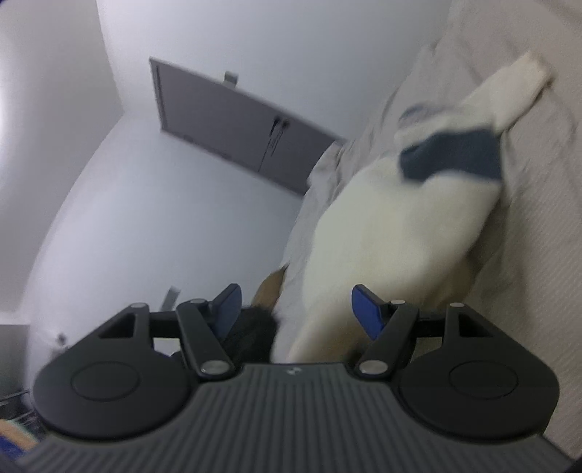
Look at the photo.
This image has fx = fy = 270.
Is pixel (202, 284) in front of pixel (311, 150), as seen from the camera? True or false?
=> False.
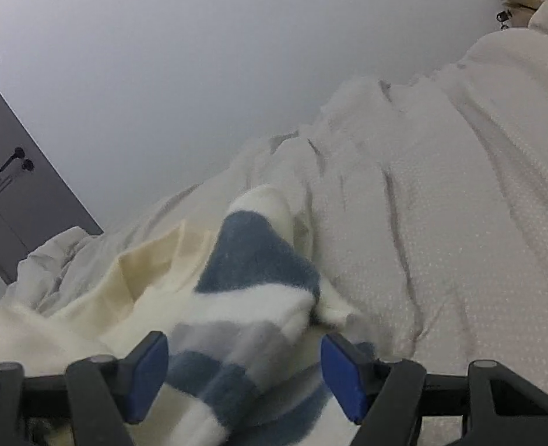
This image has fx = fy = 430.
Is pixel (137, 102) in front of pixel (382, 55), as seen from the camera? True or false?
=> False.
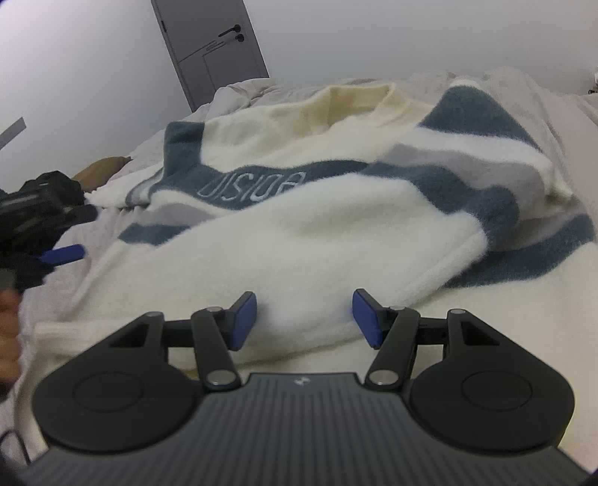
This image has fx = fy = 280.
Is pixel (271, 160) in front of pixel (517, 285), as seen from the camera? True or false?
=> False.
